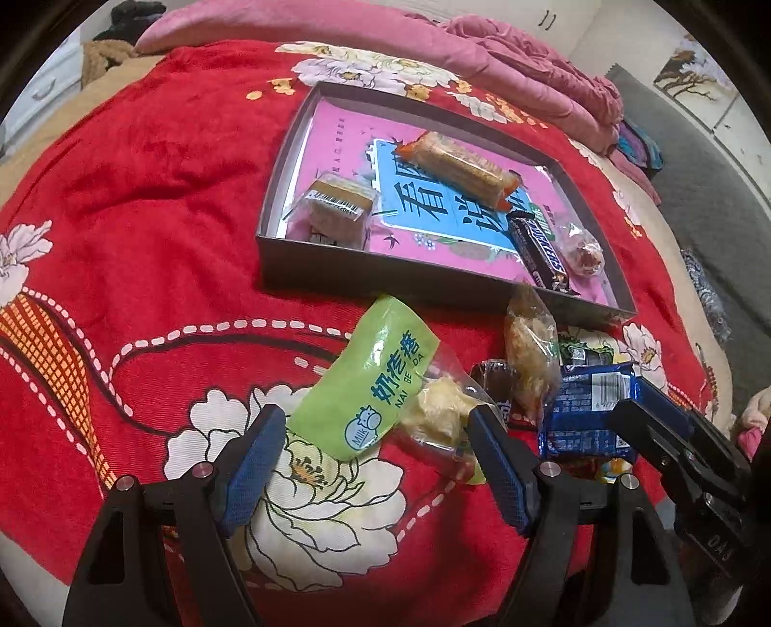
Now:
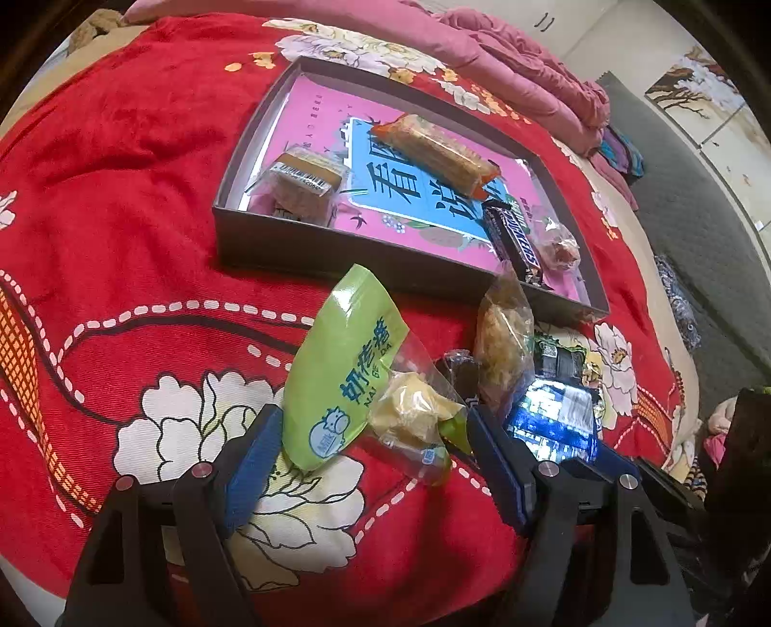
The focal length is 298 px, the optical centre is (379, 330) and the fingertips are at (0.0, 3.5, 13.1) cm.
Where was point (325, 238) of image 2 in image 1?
[362, 260]
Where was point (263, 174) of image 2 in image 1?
[298, 202]
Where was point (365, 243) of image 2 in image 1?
[398, 262]
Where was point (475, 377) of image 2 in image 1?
[508, 384]
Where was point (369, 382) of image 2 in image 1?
[399, 386]
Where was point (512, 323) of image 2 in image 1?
[535, 331]
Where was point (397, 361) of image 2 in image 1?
[430, 370]
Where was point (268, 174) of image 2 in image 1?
[303, 202]
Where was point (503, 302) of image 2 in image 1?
[526, 311]
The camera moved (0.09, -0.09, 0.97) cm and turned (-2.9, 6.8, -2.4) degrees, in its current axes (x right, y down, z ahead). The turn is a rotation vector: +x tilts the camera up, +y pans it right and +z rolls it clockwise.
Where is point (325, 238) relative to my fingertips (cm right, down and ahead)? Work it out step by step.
Same point in image 1: (362, 260)
Lens distortion: small
Corrected for the turn = (362, 260) rotated by (2.9, -6.8, 2.4) degrees = (329, 241)
Disparity in x = 329 - 325 = 4 px, too small to triangulate
Estimated depth ~ 11.7 cm
Right of the camera ~ -2.2 cm
Down from the camera ~ -3.8 cm
From the fingertips = (right, down, depth) - fingertips = (-2.2, -3.8, 11.7) - (0.0, 3.5, 13.1) = (-2.2, -7.3, -1.4) cm
Between the fingers? no
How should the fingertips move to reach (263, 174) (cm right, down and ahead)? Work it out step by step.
Same point in image 1: (298, 202)
Lens distortion: too large to triangulate
Estimated depth ~ 12.2 cm
Right of the camera ~ -5.6 cm
Down from the camera ~ -7.6 cm
From the fingertips = (right, down, depth) - fingertips = (-5.6, -7.6, 12.2) - (0.0, 3.5, 13.1) = (-5.6, -11.1, -0.9) cm
Between the fingers? no
